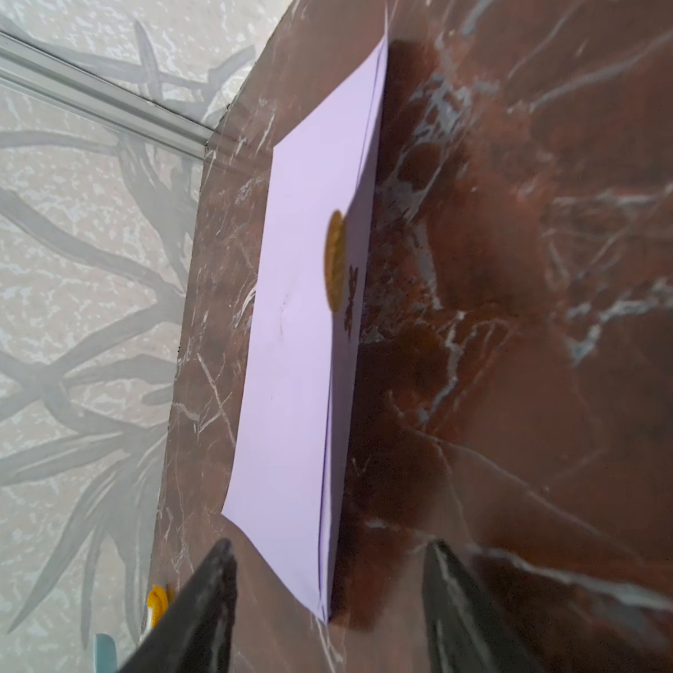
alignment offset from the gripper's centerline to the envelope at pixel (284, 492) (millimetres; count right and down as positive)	(-20, 48)
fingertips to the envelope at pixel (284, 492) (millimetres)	83
